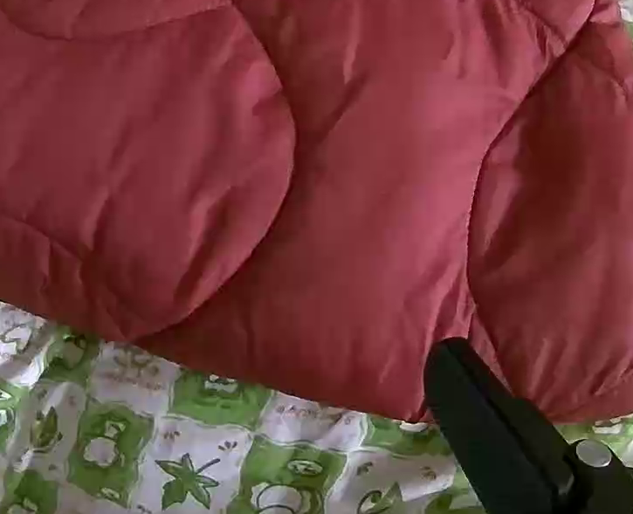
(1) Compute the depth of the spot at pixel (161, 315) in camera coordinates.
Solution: about 17.0 cm
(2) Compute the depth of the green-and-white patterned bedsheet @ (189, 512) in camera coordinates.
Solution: about 20.1 cm
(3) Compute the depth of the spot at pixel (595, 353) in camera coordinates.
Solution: about 15.6 cm
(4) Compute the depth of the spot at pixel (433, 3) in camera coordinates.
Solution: about 18.8 cm
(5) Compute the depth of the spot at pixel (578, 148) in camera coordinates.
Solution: about 17.8 cm
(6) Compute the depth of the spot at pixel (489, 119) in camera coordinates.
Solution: about 18.3 cm
